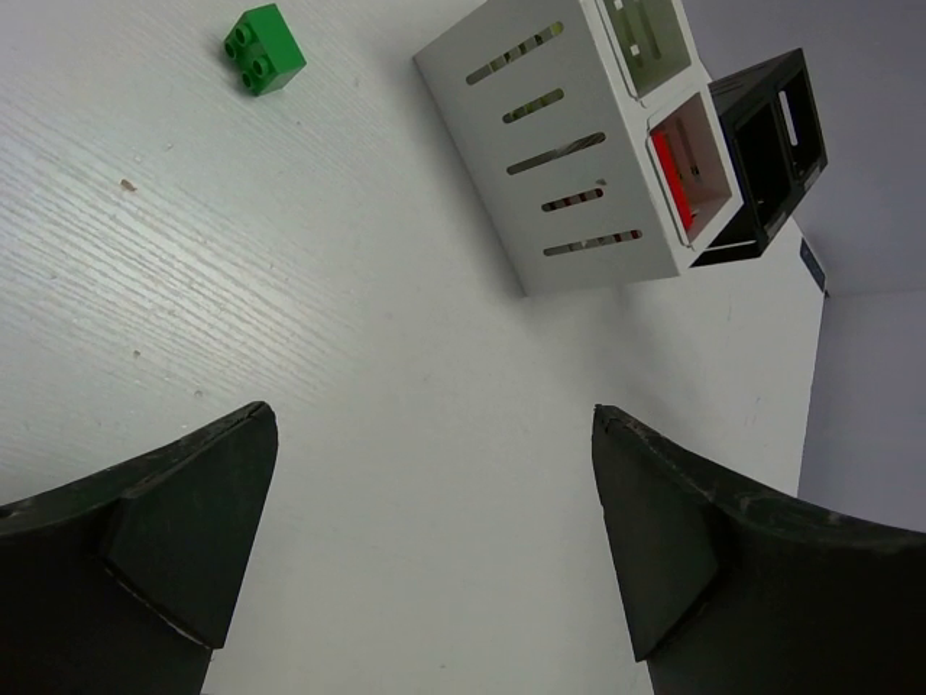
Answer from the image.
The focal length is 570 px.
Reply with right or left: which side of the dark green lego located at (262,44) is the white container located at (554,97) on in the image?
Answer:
right
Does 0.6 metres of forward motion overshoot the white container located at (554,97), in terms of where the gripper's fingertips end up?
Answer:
yes
